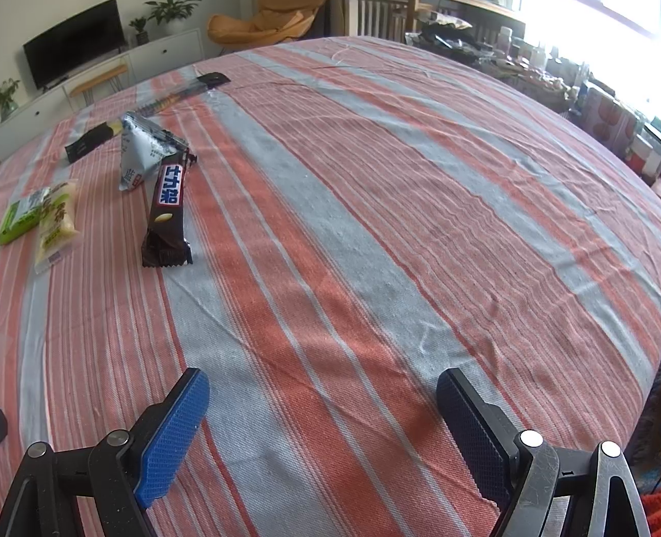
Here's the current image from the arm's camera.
[request] Which would the camera see as farther away: the spot at pixel (226, 507) or the spot at pixel (352, 151)? Format: JSON
[reply] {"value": "spot at pixel (352, 151)"}
[request] Is the spot at pixel (337, 411) further away from the camera than the spot at pixel (121, 288)? Format: JSON
[reply] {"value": false}
[request] Estimate the distance between the camera and the spot at pixel (323, 326). (in cm) Format: JSON
[reply] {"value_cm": 12.9}
[request] Guess how far the spot at pixel (240, 351) is from the lens. (in cm) Format: JSON
[reply] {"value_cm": 12.1}
[request] Please tell me the depth of the spot at pixel (127, 131) as seen from the camera. (in cm) Format: JSON
[reply] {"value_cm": 17.5}
